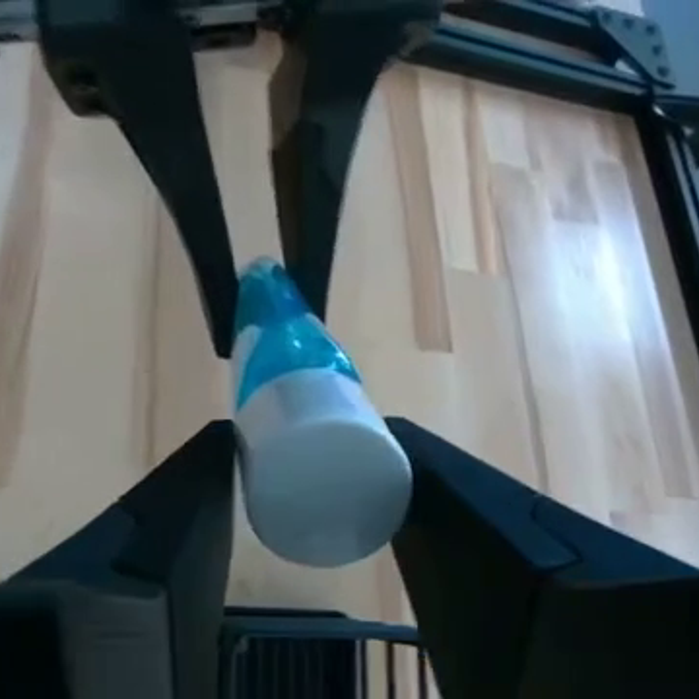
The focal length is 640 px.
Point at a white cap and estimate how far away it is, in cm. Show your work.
Pixel: (325, 463)
Endpoints: (274, 381), (363, 559)
Apparent size = √((363 - 274)² + (559 - 381)²) = 199 px
Real size ≈ 2.8 cm
Distance from the camera = focal length · real size / apparent size = 640 · 2.8 / 199 = 9.0 cm
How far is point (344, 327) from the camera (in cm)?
33.3
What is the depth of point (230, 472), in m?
0.090
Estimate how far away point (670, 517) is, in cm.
35.4
